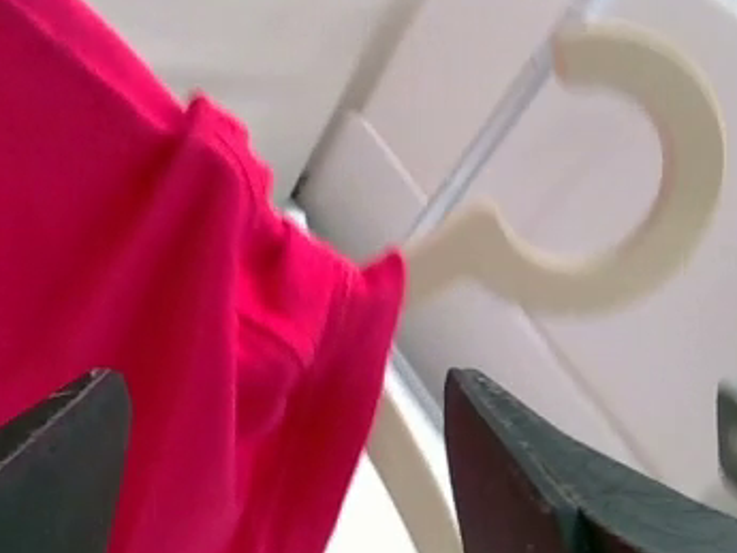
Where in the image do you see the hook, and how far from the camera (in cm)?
[688, 174], 23.4 cm

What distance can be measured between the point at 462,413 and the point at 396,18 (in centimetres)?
93.3

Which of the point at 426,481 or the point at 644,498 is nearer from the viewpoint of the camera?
the point at 644,498

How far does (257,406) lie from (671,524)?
0.488 ft

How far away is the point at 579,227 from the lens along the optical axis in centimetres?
89.1

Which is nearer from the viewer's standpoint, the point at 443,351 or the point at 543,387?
the point at 543,387

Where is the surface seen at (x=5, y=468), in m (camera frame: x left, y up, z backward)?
(0.041, -0.022, -0.092)

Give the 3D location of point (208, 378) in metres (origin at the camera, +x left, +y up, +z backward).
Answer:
(0.039, -0.025, -0.200)

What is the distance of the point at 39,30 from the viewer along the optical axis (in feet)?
0.636

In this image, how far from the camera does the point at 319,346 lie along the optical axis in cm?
22.2

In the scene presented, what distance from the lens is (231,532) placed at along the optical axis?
22.4 centimetres

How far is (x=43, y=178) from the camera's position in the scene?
20.3 cm

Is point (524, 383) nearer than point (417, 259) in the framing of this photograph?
No

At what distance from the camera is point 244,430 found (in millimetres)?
217

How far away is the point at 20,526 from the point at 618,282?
0.606 ft

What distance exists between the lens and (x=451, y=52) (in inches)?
38.30

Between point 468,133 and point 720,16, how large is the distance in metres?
0.292

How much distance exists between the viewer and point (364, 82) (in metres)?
1.059
